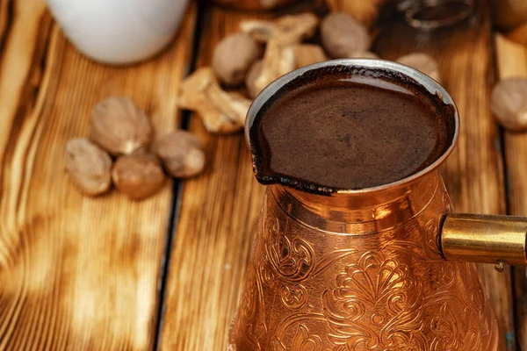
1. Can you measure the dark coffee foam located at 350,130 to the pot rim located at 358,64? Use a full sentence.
The estimated distance from the pot rim located at 358,64 to the dark coffee foam located at 350,130 is 2.7 cm.
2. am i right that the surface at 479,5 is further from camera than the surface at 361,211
Yes
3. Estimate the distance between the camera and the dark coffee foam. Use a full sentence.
The distance from the camera to the dark coffee foam comes out to 37.3 cm.
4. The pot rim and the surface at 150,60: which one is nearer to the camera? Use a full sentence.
Comparing the pot rim with the surface at 150,60, the nearer to the camera is the pot rim.
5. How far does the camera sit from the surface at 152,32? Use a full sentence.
The distance between the lens and the surface at 152,32 is 53.8 cm.
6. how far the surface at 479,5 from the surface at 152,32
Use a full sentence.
In the real scene, the surface at 479,5 and the surface at 152,32 are separated by 15.9 cm, point to point.
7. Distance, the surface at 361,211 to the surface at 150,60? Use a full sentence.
From the surface at 361,211 to the surface at 150,60 it is 22.8 cm.
